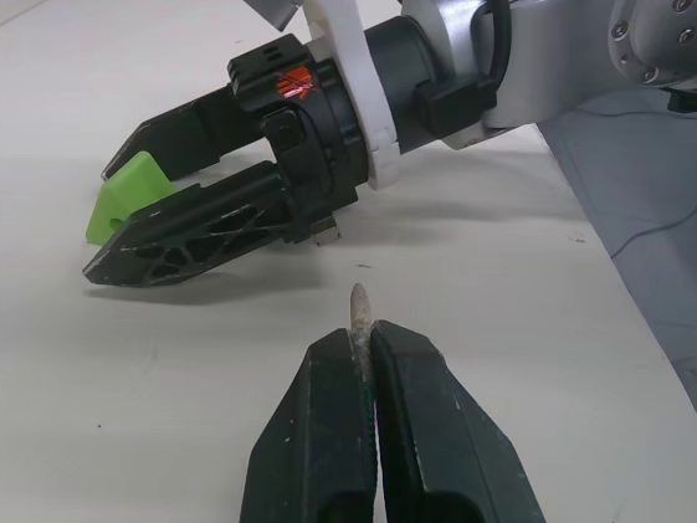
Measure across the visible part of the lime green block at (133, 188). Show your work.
True span ~ 3.4 cm
Edge pixels: (88, 222), (161, 169)
Apparent span = sqrt((161 - 88)**2 + (222 - 169)**2) = 90 px
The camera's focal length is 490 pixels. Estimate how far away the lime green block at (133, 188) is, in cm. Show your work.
Depth = focal length * true span / apparent span = 490 * 3.4 / 90 = 18.5 cm
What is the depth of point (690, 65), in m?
0.166
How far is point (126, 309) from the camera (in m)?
0.172
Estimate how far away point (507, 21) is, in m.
0.166
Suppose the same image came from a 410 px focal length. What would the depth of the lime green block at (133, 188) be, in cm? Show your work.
Depth = focal length * true span / apparent span = 410 * 3.4 / 90 = 15.5 cm
